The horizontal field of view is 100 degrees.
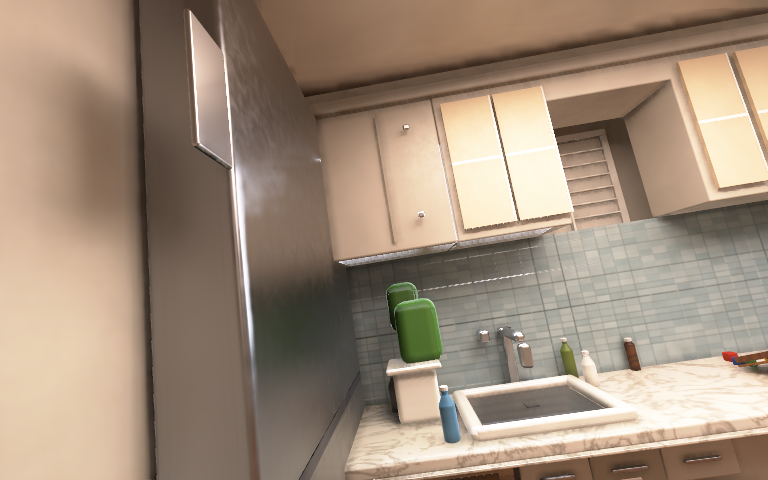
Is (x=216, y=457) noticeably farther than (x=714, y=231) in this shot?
No

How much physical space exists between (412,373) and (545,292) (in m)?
1.00

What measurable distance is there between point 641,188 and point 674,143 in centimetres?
68.4

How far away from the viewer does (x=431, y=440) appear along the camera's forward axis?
141.3 cm

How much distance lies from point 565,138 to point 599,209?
22.96 inches

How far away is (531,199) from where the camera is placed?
5.566ft

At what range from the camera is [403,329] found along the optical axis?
5.570 ft

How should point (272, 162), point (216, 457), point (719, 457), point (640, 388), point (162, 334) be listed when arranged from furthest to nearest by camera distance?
point (640, 388), point (719, 457), point (272, 162), point (162, 334), point (216, 457)

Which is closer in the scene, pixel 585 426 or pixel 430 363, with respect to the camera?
pixel 585 426

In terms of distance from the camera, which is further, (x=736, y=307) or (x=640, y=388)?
(x=736, y=307)

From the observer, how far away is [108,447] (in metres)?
0.59

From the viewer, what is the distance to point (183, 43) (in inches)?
32.02

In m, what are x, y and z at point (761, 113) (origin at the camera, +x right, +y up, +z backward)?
(1.964, 0.658, -1.688)

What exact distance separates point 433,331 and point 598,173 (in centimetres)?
179.4

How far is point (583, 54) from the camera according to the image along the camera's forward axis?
1.83m

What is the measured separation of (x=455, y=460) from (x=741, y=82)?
7.934 ft

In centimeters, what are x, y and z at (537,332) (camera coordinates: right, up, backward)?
(93.6, -56.4, -197.8)

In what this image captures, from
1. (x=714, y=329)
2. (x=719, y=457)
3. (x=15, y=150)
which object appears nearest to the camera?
(x=15, y=150)

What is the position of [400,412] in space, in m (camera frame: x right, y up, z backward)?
(0.082, -0.856, -1.610)

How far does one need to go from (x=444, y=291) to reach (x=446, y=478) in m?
0.99

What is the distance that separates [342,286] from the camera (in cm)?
186.6

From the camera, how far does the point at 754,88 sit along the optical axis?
171.0 cm

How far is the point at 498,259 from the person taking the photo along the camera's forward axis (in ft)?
6.75
